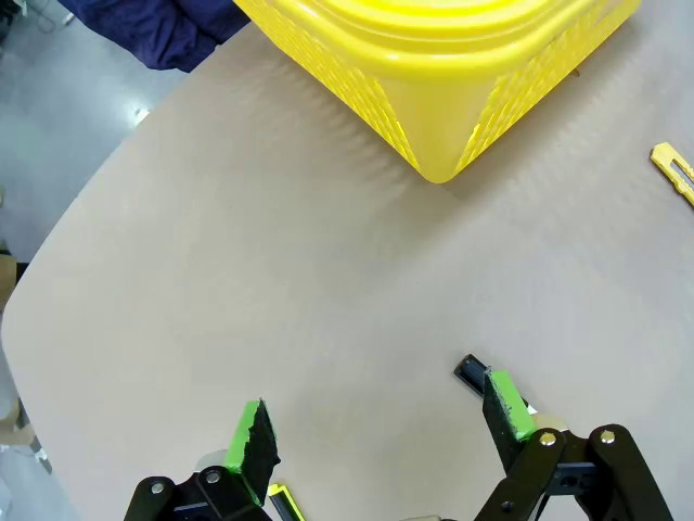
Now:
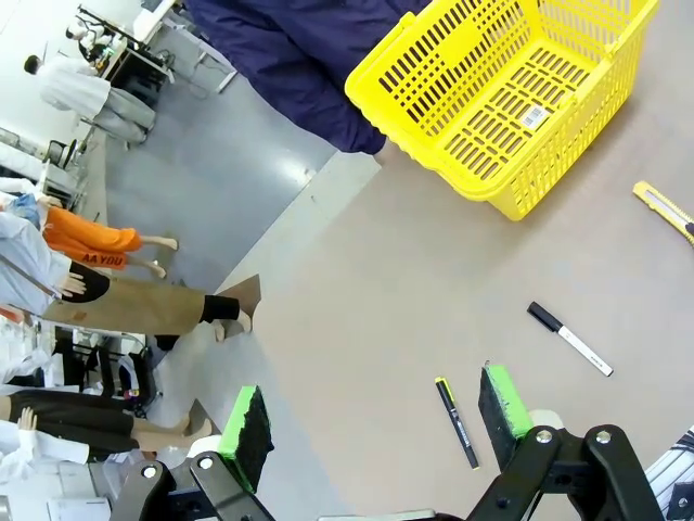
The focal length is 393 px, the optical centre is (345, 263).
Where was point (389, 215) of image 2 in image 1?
[188, 159]
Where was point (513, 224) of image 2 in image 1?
[433, 188]
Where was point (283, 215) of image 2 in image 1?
[108, 164]
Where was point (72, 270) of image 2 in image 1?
out of view
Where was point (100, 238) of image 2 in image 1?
out of view
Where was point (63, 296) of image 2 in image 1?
out of view
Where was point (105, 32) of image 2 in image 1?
out of view
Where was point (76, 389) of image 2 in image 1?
out of view
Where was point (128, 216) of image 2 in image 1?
out of view
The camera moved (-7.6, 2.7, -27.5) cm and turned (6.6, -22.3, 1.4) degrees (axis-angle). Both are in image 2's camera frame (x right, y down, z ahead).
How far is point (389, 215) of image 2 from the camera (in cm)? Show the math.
In image 1: (188, 159)
Lens distortion: too large to triangulate
Depth by eye ≈ 61.0 cm
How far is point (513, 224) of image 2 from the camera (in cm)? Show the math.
In image 1: (433, 188)
Lens distortion: too large to triangulate
Depth by eye ≈ 49.2 cm
